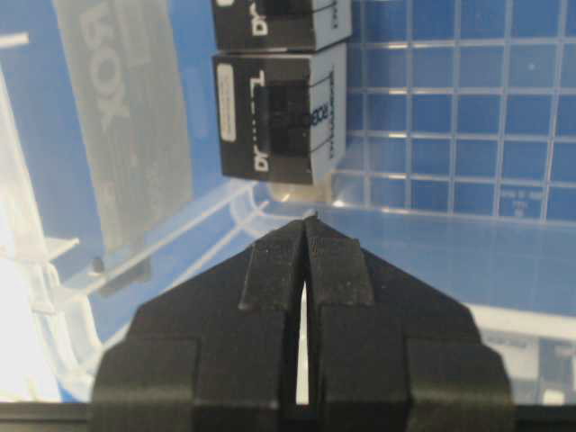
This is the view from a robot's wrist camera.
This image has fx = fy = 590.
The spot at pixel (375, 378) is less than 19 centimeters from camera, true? Yes.
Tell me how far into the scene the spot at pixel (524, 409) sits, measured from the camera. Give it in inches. 3.2 inches.
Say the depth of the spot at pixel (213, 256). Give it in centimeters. 30.1 centimeters.
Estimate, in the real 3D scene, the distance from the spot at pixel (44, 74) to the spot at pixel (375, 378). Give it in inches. 6.3 inches.
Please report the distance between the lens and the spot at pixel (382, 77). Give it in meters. 0.293 meters.
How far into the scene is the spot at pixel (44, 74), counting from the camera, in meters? 0.191 meters.
